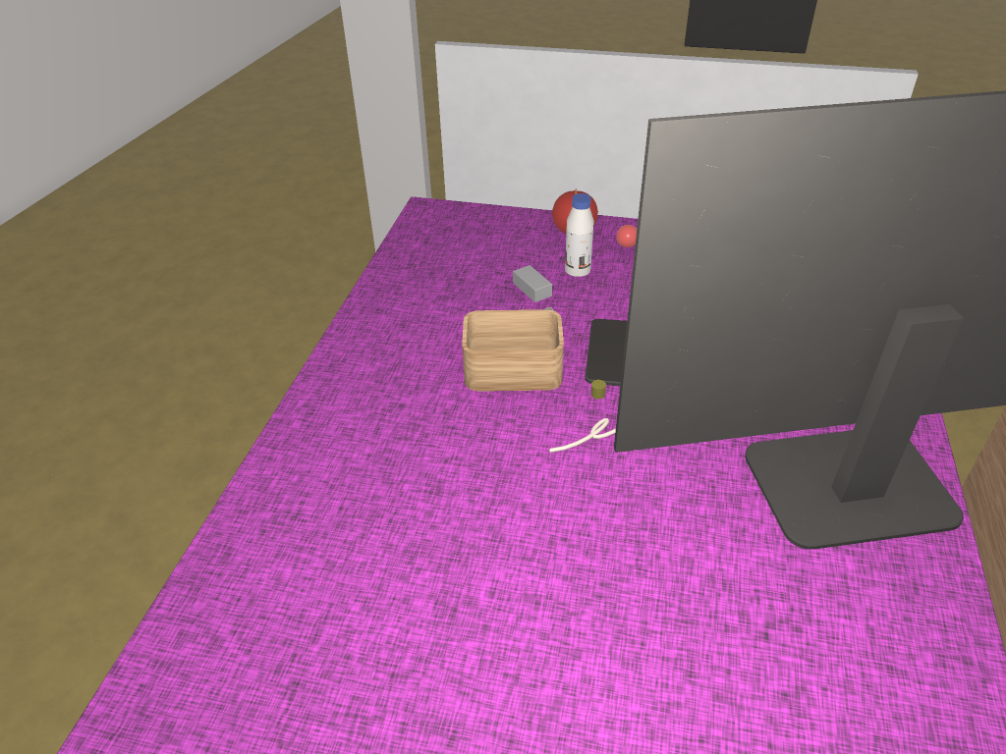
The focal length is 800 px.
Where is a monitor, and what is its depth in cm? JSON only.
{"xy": [821, 299], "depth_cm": 78.8}
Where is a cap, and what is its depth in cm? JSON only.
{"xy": [598, 389], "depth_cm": 111.6}
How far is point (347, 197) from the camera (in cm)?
293.1
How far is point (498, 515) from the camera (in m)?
0.975
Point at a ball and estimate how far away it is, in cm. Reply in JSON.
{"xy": [627, 236], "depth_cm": 139.8}
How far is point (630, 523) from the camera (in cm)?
96.3
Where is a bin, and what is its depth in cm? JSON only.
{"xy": [513, 337], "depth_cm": 120.1}
